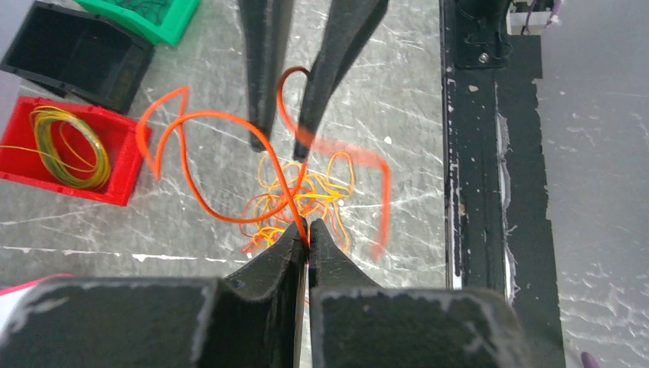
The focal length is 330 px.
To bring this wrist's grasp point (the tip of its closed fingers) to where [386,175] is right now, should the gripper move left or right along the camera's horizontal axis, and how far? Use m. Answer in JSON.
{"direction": "right", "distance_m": 0.090}

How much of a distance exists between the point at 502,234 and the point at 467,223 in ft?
0.136

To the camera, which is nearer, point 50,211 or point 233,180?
point 233,180

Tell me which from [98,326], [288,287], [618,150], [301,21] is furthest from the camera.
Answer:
[301,21]

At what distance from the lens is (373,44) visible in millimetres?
485

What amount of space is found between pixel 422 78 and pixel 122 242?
492mm

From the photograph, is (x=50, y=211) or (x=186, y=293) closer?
(x=186, y=293)

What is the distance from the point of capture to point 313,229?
128mm

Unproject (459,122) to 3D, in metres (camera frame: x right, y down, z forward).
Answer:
(0.183, -0.085, 0.442)

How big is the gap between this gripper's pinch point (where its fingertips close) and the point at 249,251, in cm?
31.8

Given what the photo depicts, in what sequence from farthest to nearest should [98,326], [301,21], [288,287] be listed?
[301,21], [288,287], [98,326]

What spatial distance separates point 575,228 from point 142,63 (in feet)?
2.115

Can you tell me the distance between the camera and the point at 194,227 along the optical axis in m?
0.467

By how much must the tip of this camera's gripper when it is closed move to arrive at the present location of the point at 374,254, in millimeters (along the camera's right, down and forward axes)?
(71, 70, 274)

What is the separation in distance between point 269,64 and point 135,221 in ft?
1.535

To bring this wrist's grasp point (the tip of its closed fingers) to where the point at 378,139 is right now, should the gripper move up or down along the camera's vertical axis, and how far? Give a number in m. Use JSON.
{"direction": "up", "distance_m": 0.082}

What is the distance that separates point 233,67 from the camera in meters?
0.513

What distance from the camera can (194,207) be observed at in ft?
1.552

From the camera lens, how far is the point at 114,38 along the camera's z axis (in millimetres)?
517

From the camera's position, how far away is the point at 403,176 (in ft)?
1.438

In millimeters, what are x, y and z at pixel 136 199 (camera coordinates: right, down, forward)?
(-279, 20, 489)

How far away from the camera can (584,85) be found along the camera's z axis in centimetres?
42.5

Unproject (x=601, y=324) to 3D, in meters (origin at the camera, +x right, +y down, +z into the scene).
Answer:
(0.313, 0.156, 0.368)

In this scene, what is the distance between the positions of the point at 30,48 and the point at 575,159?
790 mm

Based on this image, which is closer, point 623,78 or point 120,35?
point 623,78

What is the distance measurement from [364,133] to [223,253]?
0.256 metres

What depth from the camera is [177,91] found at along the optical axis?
0.519m
